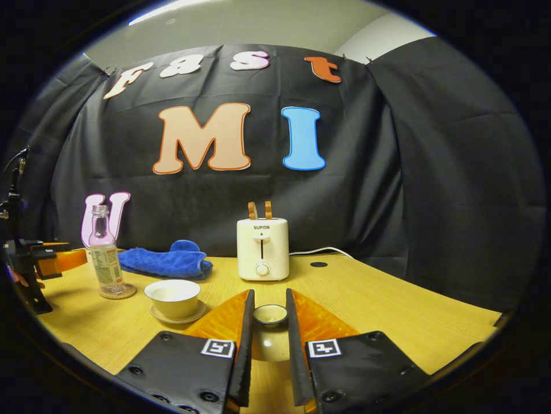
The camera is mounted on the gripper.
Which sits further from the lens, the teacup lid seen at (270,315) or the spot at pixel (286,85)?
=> spot at pixel (286,85)
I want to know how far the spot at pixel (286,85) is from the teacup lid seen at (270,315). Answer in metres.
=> 0.932
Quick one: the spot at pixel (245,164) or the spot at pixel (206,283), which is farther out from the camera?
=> spot at pixel (245,164)
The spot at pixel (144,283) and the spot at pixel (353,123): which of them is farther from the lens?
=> spot at pixel (353,123)
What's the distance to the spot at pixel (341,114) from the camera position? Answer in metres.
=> 0.711
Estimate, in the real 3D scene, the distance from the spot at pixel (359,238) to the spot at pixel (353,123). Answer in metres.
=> 0.557
